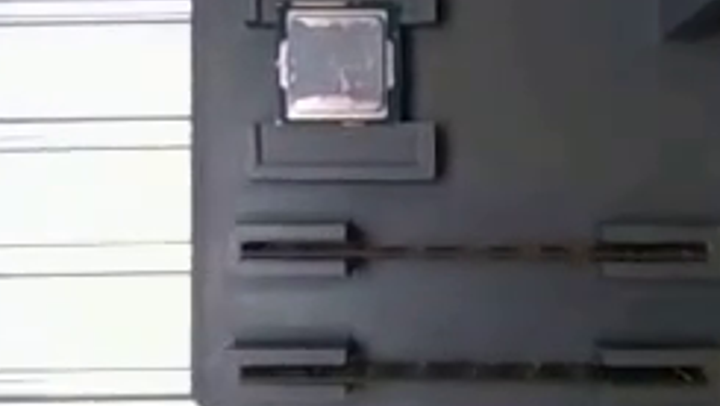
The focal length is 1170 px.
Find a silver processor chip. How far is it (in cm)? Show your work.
Pixel: (336, 48)
Edges: (280, 64), (395, 64)
Size in the image = 395 - 280 = 115 px
Physical size ≈ 3.4 cm
Depth = focal length × physical size / size in the image = 1170 × 3.4 / 115 = 34.6 cm
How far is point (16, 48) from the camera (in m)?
0.363
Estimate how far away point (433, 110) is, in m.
0.357
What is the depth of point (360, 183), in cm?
35.7
